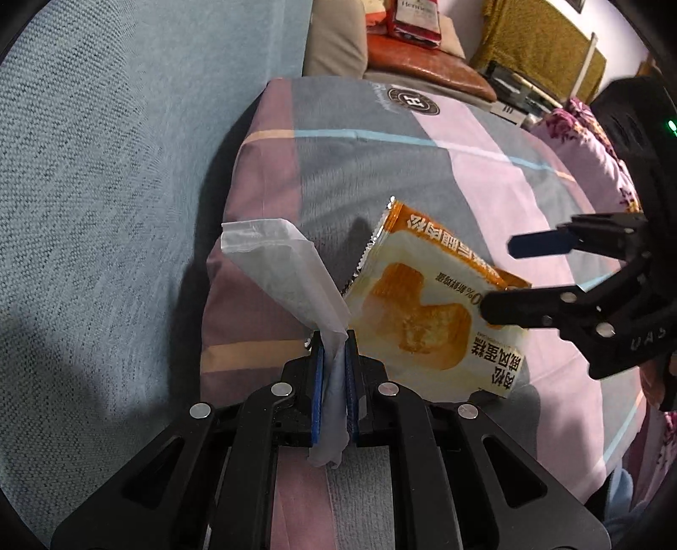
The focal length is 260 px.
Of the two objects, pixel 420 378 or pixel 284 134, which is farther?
pixel 284 134

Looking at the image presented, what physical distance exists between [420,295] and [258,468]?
123 millimetres

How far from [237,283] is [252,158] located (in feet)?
0.391

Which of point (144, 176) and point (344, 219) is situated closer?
point (144, 176)

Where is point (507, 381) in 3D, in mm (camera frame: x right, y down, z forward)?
(109, 65, 124)

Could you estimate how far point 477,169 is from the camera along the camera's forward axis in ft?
0.804

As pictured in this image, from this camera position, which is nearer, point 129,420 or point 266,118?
point 129,420

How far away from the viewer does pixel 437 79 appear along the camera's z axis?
766 mm

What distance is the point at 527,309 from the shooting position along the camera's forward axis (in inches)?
3.74

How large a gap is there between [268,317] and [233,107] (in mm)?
277

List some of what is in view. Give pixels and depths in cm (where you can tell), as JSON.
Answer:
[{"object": "brown leather cushion", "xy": [427, 72], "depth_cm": 74.9}, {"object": "white tissue", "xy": [284, 262], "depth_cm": 11.0}, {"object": "floral bedspread", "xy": [593, 148]}]

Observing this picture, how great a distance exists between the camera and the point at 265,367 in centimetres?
13.1

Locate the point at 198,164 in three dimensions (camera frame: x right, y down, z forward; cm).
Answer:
(-14.0, -11.7, 23.1)

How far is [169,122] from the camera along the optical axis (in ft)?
0.460

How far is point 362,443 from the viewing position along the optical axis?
6.4 centimetres

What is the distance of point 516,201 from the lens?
234mm

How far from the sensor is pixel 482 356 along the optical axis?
0.131m

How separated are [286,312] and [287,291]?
35 mm
